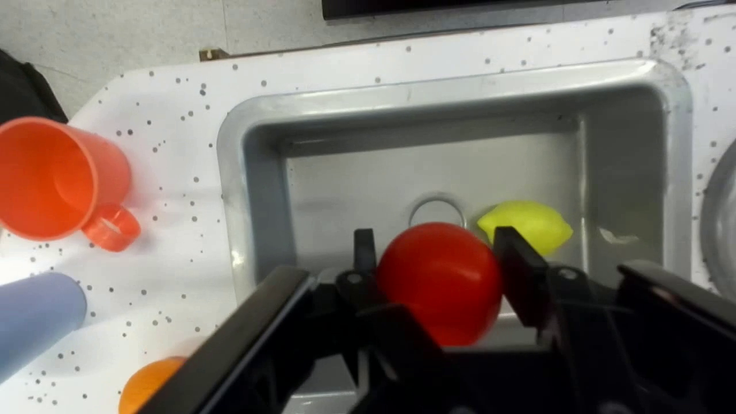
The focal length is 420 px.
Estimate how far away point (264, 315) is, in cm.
10.5
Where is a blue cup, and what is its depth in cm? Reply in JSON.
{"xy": [42, 299], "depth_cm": 22.0}
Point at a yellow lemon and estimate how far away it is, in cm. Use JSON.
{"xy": [532, 217], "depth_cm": 25.3}
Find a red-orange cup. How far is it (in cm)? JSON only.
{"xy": [65, 168], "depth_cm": 23.6}
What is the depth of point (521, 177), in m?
0.28
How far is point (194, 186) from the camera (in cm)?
23.9
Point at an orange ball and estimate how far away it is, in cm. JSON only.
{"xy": [154, 374], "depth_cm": 22.8}
